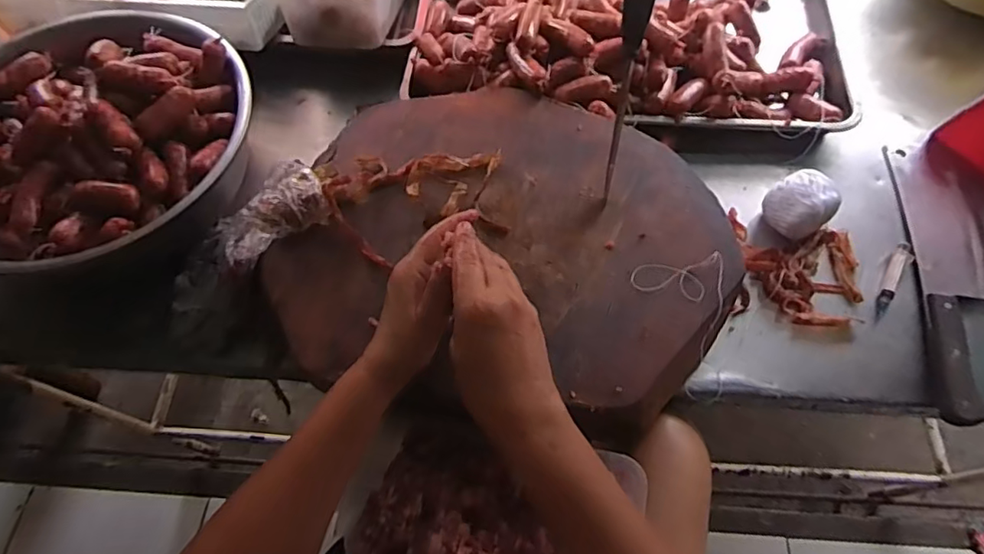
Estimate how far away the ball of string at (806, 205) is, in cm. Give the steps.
Opposite edges: (768, 225), (833, 181)
Real span ≈ 8.9 cm
Span in the image = √((833 − 768)² + (225 − 181)²) = 78 px
Focal length ≈ 550 px
Depth = focal length × real span / span in the image = 550 × 8.9 / 78 = 62.8 cm
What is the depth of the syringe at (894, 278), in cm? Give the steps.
Opposite edges: (910, 247), (874, 323)
Real span ≈ 9.4 cm
Span in the image = √((910 − 874)² + (323 − 247)²) = 84 px
Depth = focal length × real span / span in the image = 550 × 9.4 / 84 = 61.5 cm
